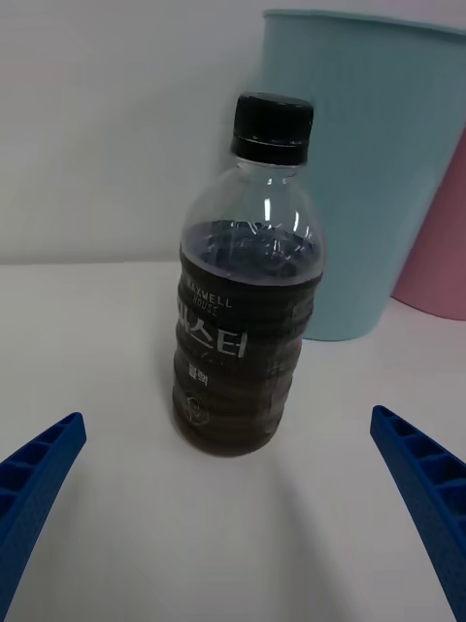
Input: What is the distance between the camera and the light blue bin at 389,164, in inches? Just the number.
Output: 10
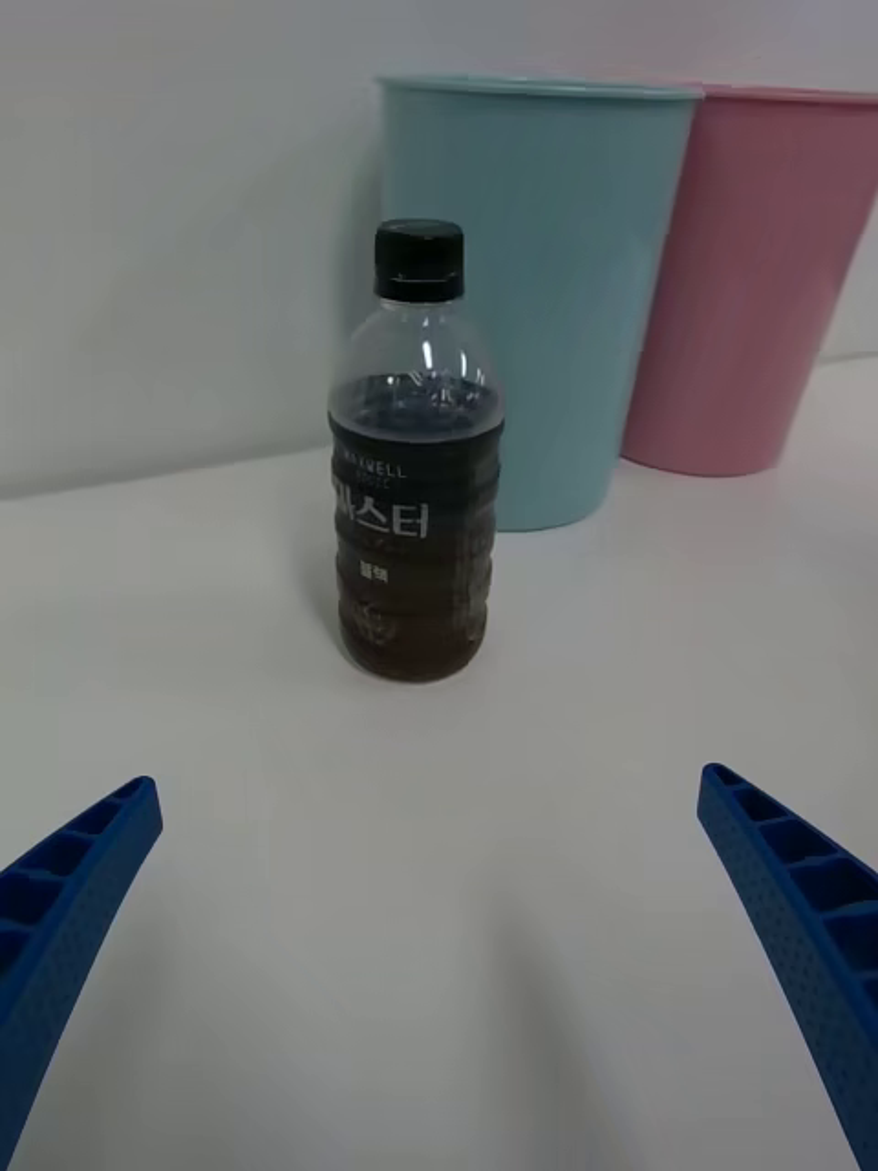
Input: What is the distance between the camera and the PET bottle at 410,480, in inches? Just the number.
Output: 10
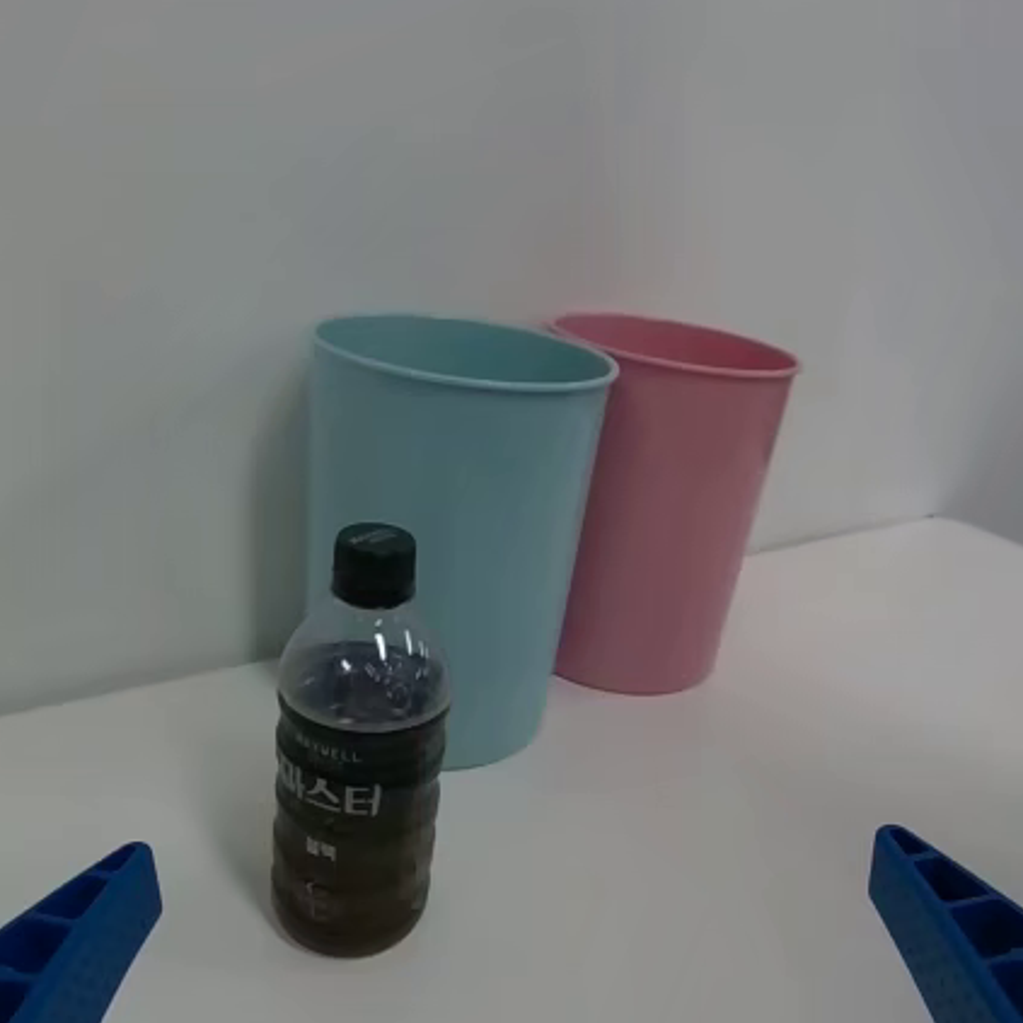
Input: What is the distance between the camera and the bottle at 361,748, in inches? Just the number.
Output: 14
